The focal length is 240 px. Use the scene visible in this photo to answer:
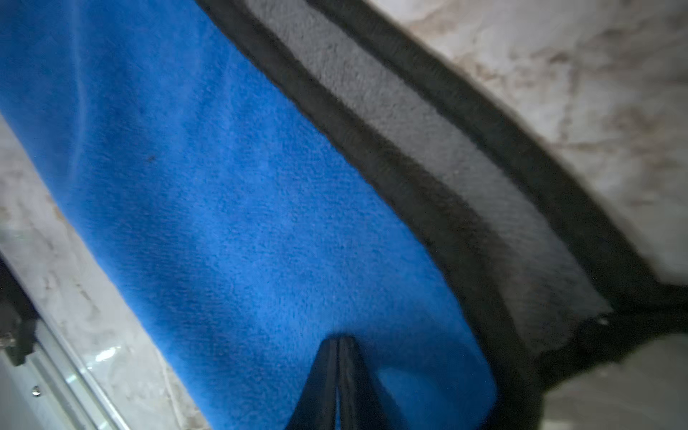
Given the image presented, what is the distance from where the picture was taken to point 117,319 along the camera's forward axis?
16.2cm

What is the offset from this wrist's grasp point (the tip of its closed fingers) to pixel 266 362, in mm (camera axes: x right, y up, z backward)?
(-30, -6, -3)

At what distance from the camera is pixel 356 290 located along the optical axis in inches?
3.28

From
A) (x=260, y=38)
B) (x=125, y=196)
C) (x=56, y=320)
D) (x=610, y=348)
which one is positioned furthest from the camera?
(x=56, y=320)

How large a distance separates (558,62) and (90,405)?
345mm

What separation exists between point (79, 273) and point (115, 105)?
144 millimetres

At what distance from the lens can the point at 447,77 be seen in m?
0.07

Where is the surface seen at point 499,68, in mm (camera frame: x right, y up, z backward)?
(45, 37, -67)

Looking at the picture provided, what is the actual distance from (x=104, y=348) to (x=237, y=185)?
0.19 m

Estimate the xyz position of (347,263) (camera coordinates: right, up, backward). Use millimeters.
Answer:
(3, -16, -84)

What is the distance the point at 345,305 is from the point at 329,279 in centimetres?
1.0

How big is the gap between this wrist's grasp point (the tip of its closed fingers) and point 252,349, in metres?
0.04

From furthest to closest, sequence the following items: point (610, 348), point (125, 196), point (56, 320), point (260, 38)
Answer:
point (56, 320) > point (125, 196) > point (260, 38) > point (610, 348)

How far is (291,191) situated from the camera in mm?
87

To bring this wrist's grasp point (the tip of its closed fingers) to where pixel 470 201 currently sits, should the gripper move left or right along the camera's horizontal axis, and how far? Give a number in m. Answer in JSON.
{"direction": "right", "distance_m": 0.039}

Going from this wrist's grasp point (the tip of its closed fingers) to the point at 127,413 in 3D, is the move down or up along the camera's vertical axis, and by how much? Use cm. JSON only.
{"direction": "down", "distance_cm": 8.5}

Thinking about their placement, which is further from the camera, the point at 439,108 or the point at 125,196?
the point at 125,196

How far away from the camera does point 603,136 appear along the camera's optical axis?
0.199ft

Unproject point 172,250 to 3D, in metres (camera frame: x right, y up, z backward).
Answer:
(-0.073, -0.015, -0.105)

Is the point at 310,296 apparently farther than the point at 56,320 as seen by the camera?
No

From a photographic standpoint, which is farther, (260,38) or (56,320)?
(56,320)

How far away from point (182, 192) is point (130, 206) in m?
0.03

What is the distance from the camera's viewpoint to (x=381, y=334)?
0.268ft

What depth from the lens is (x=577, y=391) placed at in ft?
0.23

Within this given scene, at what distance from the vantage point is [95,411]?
0.638ft

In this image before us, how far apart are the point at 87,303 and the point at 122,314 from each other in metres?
0.04

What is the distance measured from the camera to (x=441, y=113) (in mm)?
73
